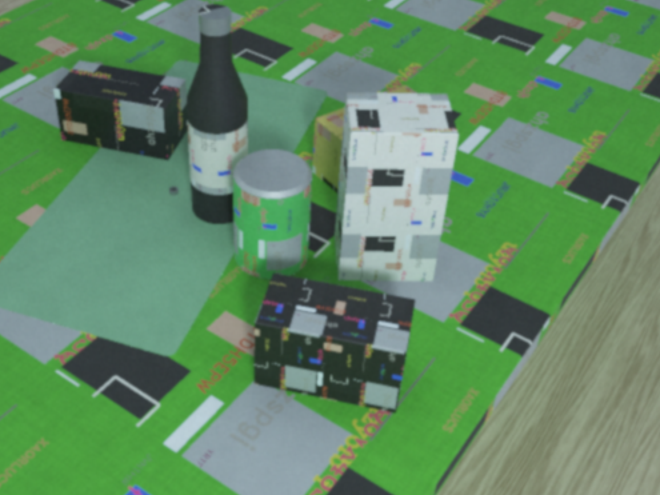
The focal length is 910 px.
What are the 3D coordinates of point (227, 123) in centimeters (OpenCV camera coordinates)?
(-9.9, -11.9, 86.6)

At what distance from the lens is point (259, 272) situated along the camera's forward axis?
0.883 meters

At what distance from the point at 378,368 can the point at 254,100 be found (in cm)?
49.1

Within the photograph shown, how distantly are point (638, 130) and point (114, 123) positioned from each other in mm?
635

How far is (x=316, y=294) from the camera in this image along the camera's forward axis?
2.532ft

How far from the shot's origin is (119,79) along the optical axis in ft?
3.336

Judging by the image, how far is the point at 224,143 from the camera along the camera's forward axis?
881mm

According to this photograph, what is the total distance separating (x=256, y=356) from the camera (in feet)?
2.528

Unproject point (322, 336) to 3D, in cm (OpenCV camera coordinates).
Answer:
(-0.7, 7.2, 73.8)

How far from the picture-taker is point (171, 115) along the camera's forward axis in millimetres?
1002

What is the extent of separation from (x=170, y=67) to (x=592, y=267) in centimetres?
102.0

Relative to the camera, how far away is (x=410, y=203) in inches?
32.89

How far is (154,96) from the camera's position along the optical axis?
3.262 ft

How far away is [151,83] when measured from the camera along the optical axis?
1014 mm

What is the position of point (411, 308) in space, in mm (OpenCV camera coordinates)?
(68, 51, 766)

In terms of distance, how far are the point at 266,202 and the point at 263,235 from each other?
0.041 metres
